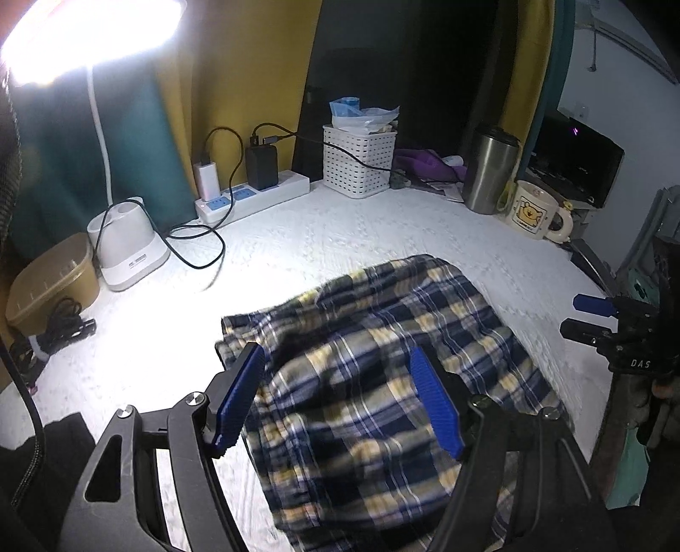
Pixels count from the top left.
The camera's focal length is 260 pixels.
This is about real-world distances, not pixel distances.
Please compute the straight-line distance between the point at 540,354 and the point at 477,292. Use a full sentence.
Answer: The real-world distance between the point at 540,354 and the point at 477,292 is approximately 11.2 centimeters.
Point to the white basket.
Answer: 359,159
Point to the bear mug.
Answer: 536,212
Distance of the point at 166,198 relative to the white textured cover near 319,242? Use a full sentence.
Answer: The Euclidean distance from the white textured cover near 319,242 to the point at 166,198 measures 22.8 centimeters.
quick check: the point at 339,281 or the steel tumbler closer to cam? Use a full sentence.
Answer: Of the point at 339,281 and the steel tumbler, the camera is closer to the point at 339,281.
